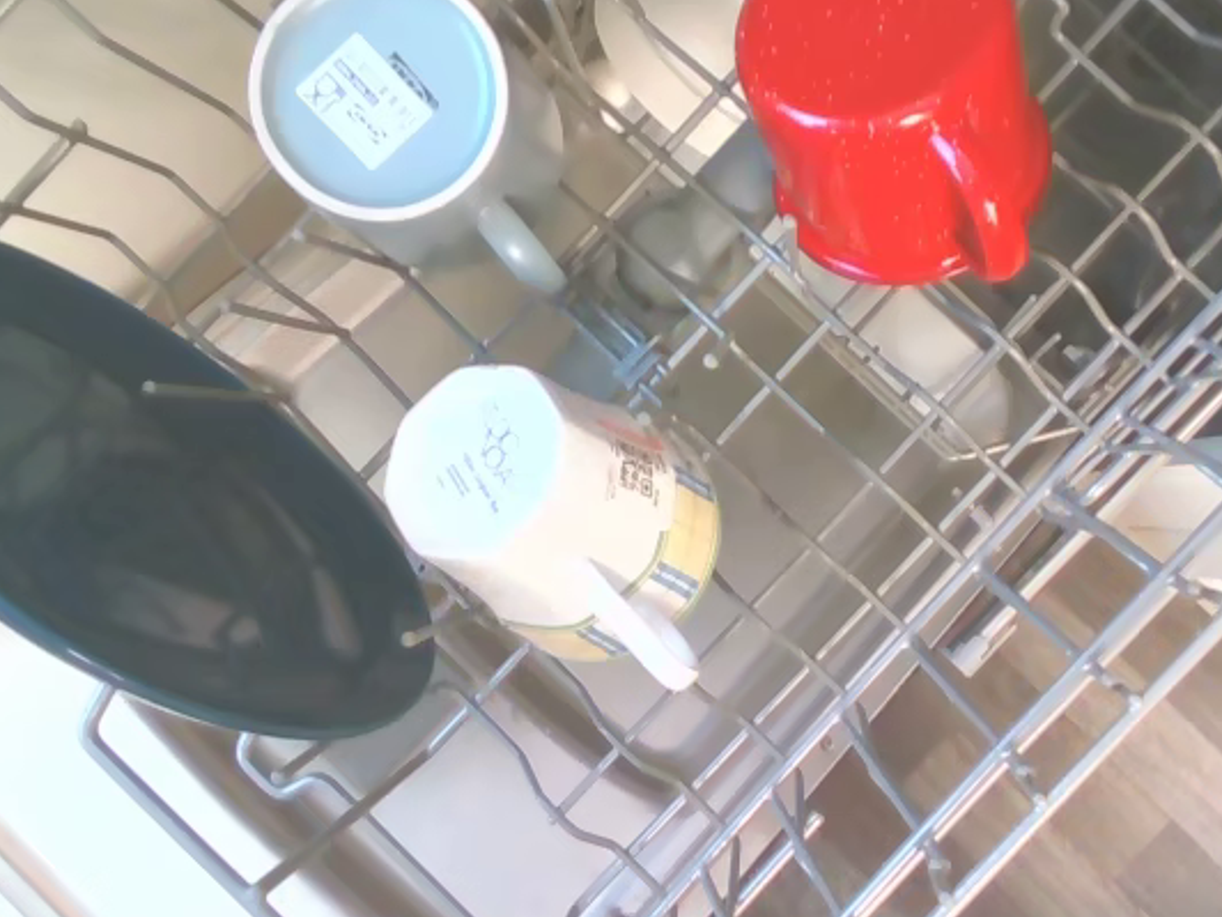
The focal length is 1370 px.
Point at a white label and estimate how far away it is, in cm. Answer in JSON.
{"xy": [354, 93], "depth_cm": 40.3}
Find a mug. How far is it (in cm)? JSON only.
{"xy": [393, 113], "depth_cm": 40.3}
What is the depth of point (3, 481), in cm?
37.1
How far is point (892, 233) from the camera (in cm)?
41.3
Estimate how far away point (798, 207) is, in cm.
43.6
